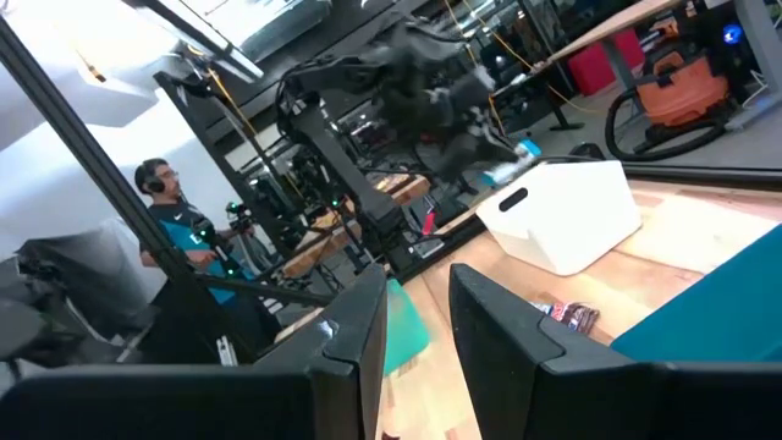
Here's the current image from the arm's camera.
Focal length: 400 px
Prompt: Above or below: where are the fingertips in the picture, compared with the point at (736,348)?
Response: above

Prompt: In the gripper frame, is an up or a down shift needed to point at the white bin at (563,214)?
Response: down

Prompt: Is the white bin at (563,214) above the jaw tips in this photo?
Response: yes

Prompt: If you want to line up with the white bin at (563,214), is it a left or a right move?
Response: right

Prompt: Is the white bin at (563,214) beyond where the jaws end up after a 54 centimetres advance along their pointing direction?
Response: no

